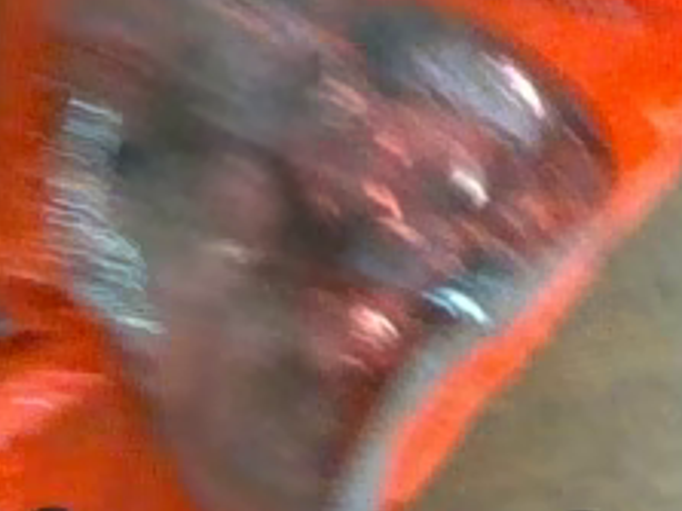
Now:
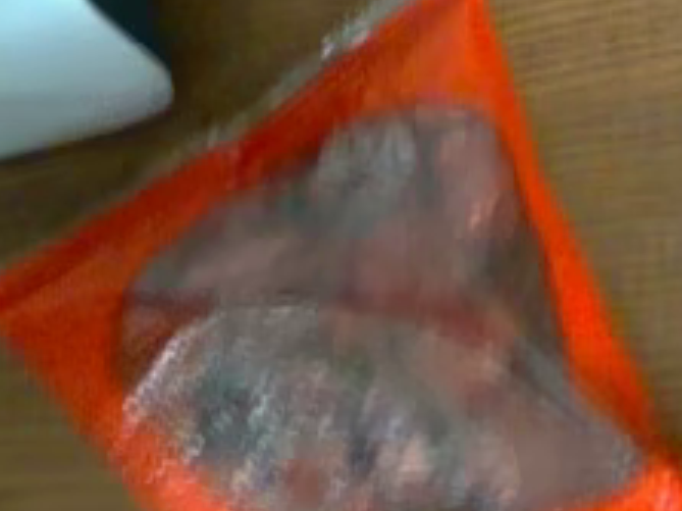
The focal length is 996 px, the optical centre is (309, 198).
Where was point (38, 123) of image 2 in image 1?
out of view
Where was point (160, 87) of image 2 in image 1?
out of view
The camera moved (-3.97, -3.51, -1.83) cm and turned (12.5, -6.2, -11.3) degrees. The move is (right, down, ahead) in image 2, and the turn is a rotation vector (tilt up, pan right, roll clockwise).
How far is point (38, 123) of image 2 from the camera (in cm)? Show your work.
Same point in image 1: out of view, so can't triangulate
Depth by eye ≈ 20.4 cm
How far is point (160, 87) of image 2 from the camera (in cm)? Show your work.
Same point in image 1: out of view, so can't triangulate
Depth by eye ≈ 19.5 cm
